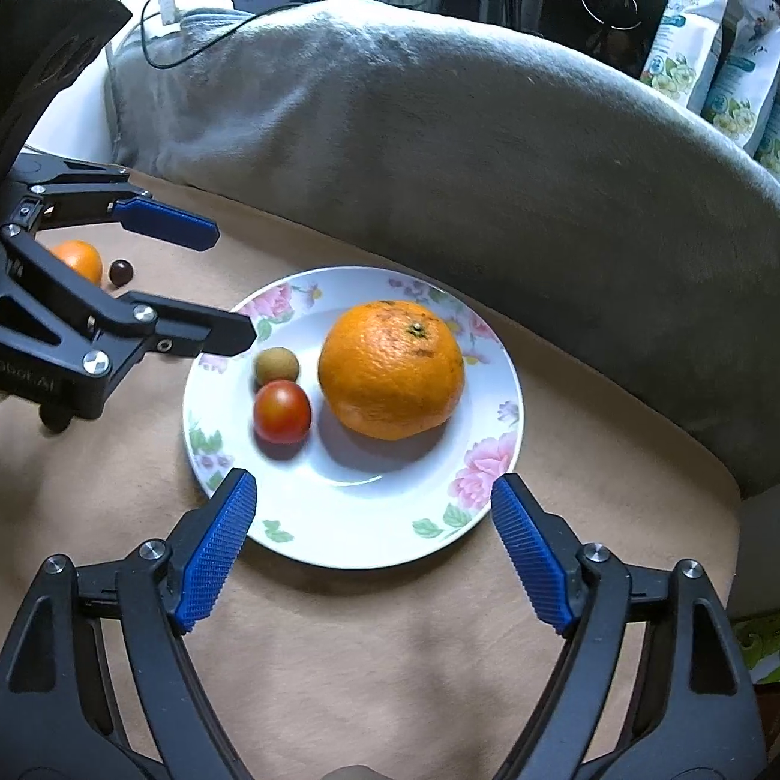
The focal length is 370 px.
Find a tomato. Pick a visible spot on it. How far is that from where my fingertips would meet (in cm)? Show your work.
Where the fingertips would meet: pixel (373, 481), depth ~ 12.9 cm
Tomato: pixel (283, 410), depth ~ 18.0 cm
Ahead = object depth - fingertip depth = 18.0 - 12.9 = 5.1 cm
Right of the fingertips ~ -4.4 cm
Down from the fingertips ~ -2.1 cm
Distance = sqrt(ahead**2 + right**2 + down**2) = sqrt(5.1**2 + (-4.4)**2 + (-2.1)**2) = 7.1 cm
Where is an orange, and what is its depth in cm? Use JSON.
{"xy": [390, 361], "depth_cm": 16.1}
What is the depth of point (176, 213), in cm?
15.0
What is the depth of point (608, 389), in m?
0.21
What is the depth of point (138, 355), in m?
0.10
